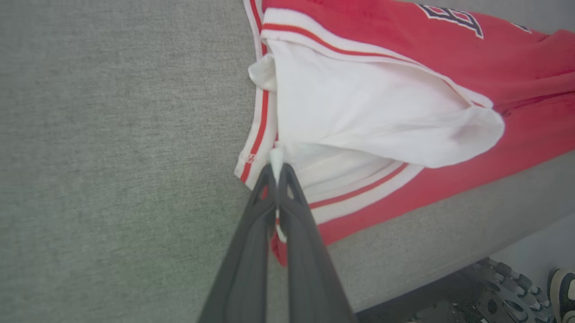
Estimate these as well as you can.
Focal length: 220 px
Straight-line distance, the white sleeve @ (359,117) to the surface at (342,200): 5.2 cm.
distance from the surface at (268,102) to the surface at (172,170) is roughly 7.0 cm
The camera depth at the surface at (435,133) is 14.0 cm.
The 3D distance between the surface at (66,305) and the surface at (52,192) comes to 5.8 cm.
